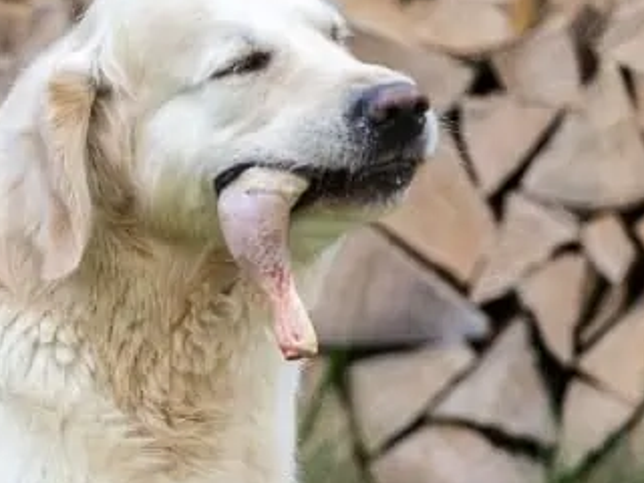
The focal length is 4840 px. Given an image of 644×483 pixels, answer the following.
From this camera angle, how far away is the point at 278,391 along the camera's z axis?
23.1 feet

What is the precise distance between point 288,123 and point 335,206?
148 millimetres

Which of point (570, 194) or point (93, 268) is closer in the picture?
point (93, 268)

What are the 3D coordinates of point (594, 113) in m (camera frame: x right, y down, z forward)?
(0.72, -0.34, 12.77)

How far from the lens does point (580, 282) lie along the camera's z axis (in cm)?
1285

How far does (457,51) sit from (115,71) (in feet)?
20.8

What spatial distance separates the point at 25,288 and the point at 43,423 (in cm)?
22

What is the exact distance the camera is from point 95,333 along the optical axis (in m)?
6.84

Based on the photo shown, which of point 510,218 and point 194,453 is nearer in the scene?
point 194,453

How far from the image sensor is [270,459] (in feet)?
22.9

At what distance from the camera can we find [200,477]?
6.84 meters

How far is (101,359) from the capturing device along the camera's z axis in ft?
22.4

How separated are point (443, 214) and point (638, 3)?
77 centimetres

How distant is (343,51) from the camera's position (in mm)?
6749

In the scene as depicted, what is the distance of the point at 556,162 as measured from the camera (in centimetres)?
1286

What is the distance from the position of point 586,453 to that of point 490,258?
0.59 metres

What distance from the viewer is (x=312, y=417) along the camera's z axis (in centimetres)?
1301

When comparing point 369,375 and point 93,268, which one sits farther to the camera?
point 369,375

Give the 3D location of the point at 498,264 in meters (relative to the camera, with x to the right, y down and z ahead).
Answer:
(0.47, 0.06, 12.92)

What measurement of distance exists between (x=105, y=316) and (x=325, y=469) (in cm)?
615

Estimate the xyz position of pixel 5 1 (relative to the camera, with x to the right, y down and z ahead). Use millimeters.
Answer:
(-914, -694, 13949)
